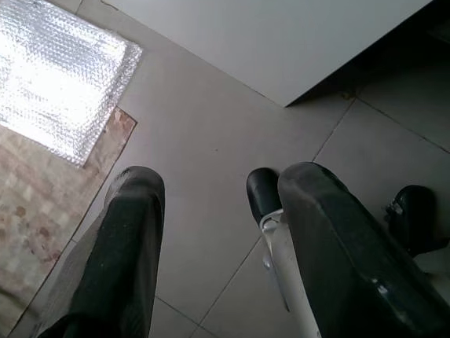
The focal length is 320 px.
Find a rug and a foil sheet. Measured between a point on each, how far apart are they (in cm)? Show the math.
Rug: at (2, 214), depth ≈ 75.7 cm
Foil sheet: at (50, 72), depth ≈ 69.2 cm
Difference in the image plane ≈ 35.2 cm
Depth difference = 75.7 - 69.2 = 6.5 cm
Distance = √(difference in the image plane² + depth difference²) = √(35.2² + 6.5²) = 35.8 cm
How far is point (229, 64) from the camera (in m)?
0.544
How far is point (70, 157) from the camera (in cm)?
71.4
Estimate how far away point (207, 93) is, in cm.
66.0
